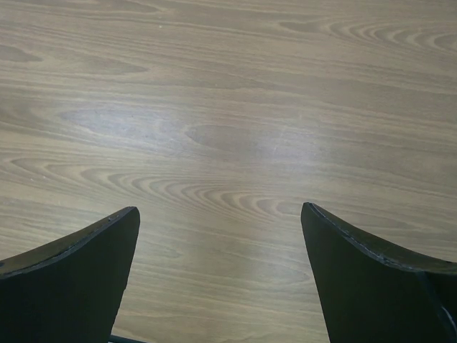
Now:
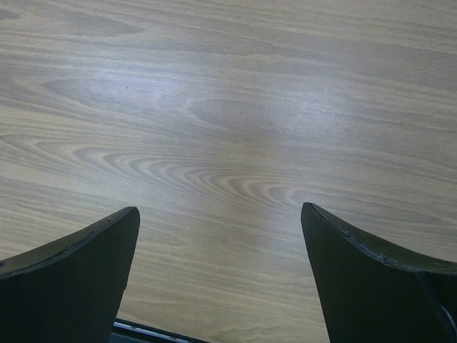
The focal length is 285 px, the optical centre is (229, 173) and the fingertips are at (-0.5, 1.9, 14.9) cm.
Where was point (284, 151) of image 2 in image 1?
[269, 167]
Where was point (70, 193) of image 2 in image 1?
[74, 211]
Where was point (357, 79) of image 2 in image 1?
[326, 107]
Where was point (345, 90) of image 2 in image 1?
[316, 116]
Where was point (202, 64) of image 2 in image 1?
[197, 96]
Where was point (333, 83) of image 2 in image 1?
[306, 111]
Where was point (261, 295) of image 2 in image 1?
[253, 303]
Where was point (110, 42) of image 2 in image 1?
[119, 79]
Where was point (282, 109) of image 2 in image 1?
[265, 132]
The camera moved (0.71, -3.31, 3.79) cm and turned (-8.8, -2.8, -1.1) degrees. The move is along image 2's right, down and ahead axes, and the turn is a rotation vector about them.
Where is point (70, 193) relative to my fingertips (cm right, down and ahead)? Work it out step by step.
Match in image 1: (74, 211)
Lens distortion: small
Without the rotation = (74, 211) rotated by (8.8, 2.8, 1.1) degrees = (92, 164)
Parallax in y = 164 - 193 = -29 px
Pixels from centre = 164 - 173 = -9 px
Depth = (focal length * move down - pixels from centre * move ahead) / parallax = (285 * (-3.31) - (-9) * 3.79) / (-29) = (-943.35 - (-34.11)) / (-29) = -909.24 / (-29) = 31.4 cm
Right of the camera: about -17.8 cm
Down from the camera: about 2.1 cm
Offset = (right, down, depth) - fingertips = (-17.8, 2.1, 31.4) - (-0.5, 1.9, 14.9) = (-17.3, 0.2, 16.5) cm
Between the fingers? no
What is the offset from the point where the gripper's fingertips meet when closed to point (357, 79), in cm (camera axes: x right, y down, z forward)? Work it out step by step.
Match in image 1: (326, 107)
Lens distortion: small
Without the rotation = (326, 107) rotated by (8.8, 2.8, 1.1) degrees = (349, 59)
Parallax in y = 59 - 79 = -20 px
Pixels from centre = 59 - 173 = -114 px
Depth = (focal length * move down - pixels from centre * move ahead) / parallax = (285 * (-3.31) - (-114) * 3.79) / (-20) = (-943.35 - (-432.06)) / (-20) = -511.29 / (-20) = 25.6 cm
Right of the camera: about 11.6 cm
Down from the camera: about -8.6 cm
Offset = (right, down, depth) - fingertips = (11.6, -8.6, 25.6) - (-0.5, 1.9, 14.9) = (12.1, -10.5, 10.7) cm
Between the fingers? no
